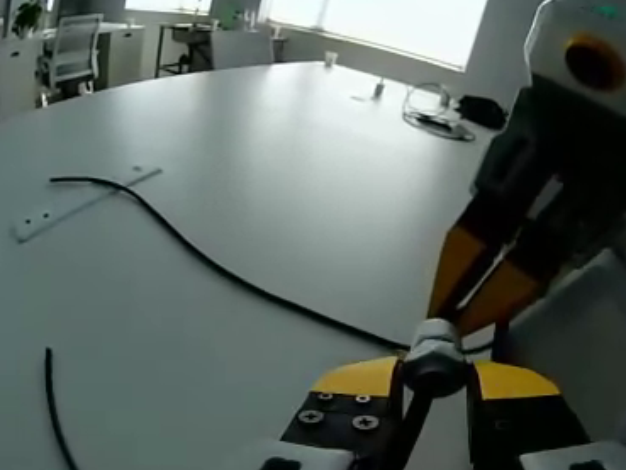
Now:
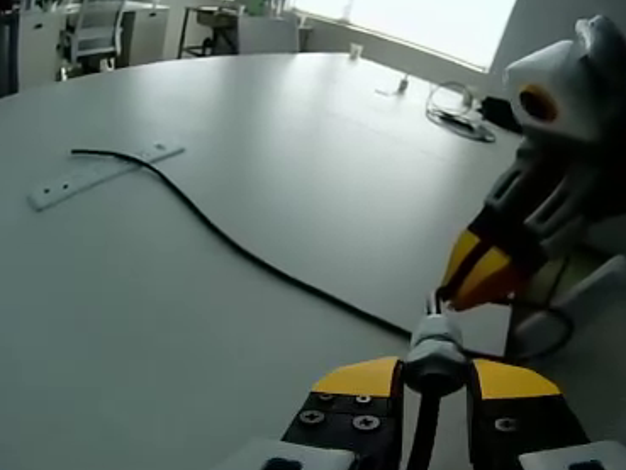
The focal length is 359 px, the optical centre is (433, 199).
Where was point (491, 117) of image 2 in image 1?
[469, 116]
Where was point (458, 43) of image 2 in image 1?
[432, 43]
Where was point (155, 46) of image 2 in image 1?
[132, 66]
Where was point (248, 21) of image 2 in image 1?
[222, 35]
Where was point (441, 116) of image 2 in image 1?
[419, 118]
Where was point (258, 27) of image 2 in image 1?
[233, 41]
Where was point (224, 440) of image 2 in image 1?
[214, 462]
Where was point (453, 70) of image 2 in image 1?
[429, 70]
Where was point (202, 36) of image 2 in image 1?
[178, 53]
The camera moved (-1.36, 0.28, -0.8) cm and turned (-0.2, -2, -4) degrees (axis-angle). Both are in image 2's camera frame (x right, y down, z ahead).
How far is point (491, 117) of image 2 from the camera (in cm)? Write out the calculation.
Match in image 1: (469, 116)
Lens distortion: small
Without the rotation = (469, 116) rotated by (0.2, 2, 4) degrees = (488, 117)
Shift in x = 488 - 491 = -3 px, too small to triangulate
Estimated depth ≈ 152.9 cm
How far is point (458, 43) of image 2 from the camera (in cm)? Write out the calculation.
Match in image 1: (432, 43)
Lens distortion: too large to triangulate
Estimated depth ≈ 242.6 cm
